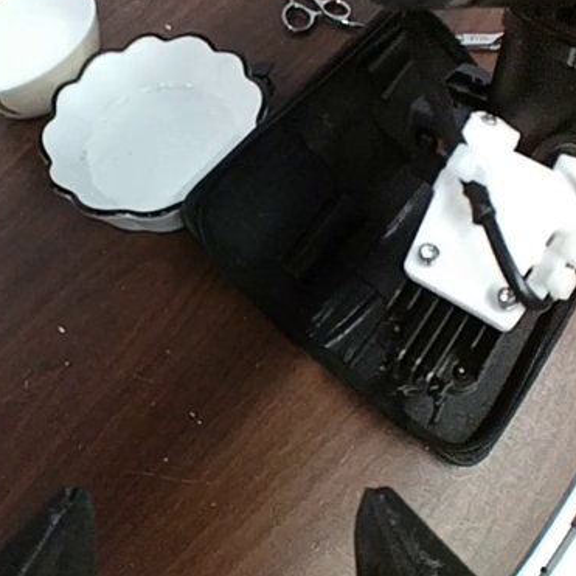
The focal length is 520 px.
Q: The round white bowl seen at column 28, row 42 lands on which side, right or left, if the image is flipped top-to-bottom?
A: left
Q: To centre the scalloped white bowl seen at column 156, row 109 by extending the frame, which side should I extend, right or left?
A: left
